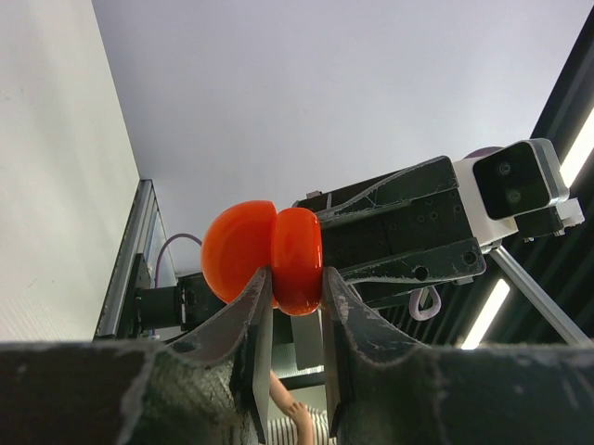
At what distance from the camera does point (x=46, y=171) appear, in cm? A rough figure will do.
34
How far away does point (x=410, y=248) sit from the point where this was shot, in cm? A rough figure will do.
22
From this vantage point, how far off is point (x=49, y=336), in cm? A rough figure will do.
31
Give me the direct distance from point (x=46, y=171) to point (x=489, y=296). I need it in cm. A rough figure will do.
269
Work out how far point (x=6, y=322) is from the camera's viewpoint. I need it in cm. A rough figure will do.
26
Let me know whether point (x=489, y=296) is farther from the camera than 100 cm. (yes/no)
yes
